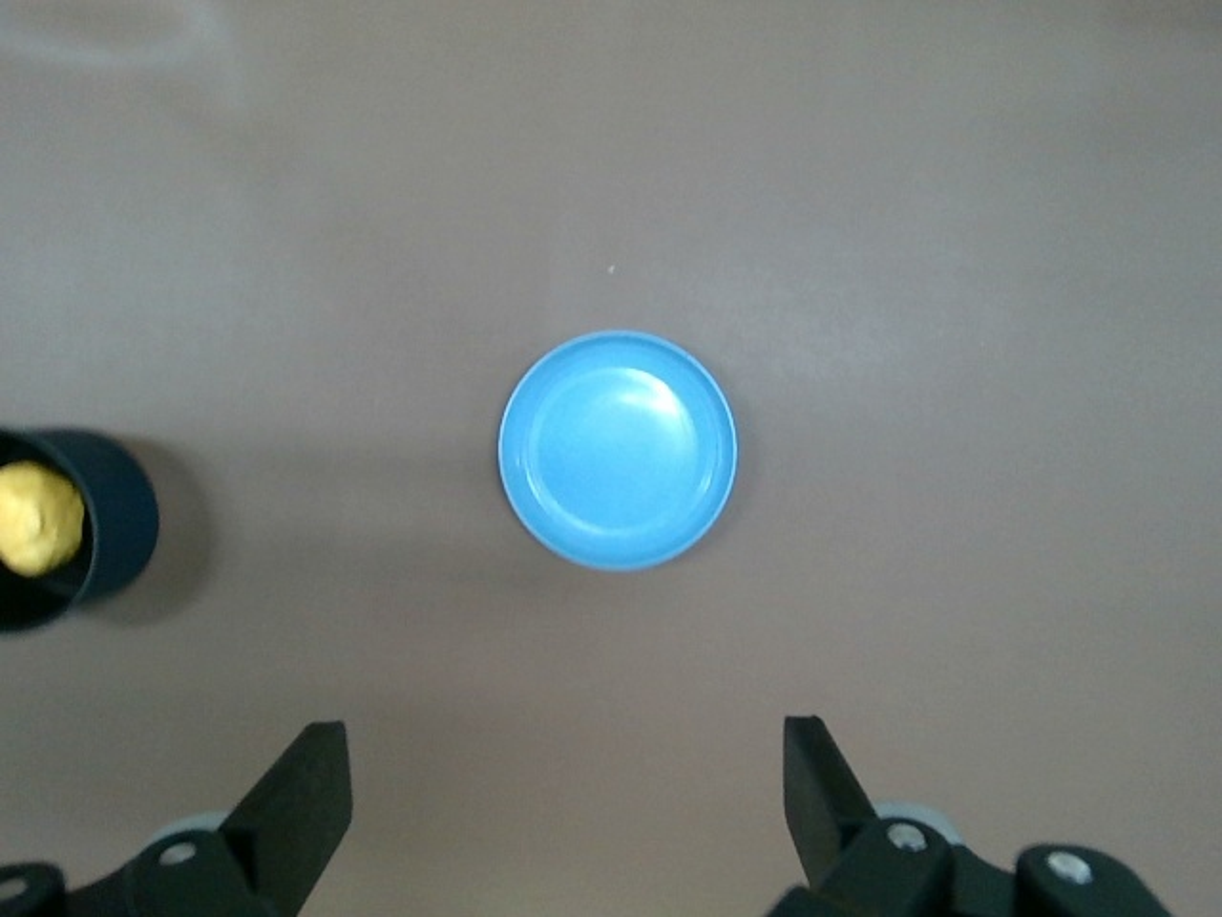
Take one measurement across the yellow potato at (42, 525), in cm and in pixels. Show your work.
Actual span ≈ 9.1 cm
Edge pixels: (42, 467), (42, 574)
Span in pixels = 574 - 467 = 107 px
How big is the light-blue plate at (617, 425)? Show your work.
Actual span ≈ 19.8 cm
Edge pixels: (534, 366), (702, 534)
Span in pixels = sqrt((702 - 534)^2 + (534 - 366)^2) = 238 px
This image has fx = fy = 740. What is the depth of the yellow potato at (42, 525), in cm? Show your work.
Distance = focal length * actual span / span in pixels = 740 * 9.1 / 107 = 62.9 cm
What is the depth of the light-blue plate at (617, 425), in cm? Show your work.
Distance = focal length * actual span / span in pixels = 740 * 19.8 / 238 = 61.6 cm
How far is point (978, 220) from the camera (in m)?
0.605
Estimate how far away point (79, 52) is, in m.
0.630
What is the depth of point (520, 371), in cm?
63.6
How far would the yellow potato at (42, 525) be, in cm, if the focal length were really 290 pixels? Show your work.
Distance = focal length * actual span / span in pixels = 290 * 9.1 / 107 = 24.7 cm
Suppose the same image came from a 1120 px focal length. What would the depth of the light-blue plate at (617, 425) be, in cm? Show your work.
Distance = focal length * actual span / span in pixels = 1120 * 19.8 / 238 = 93.2 cm
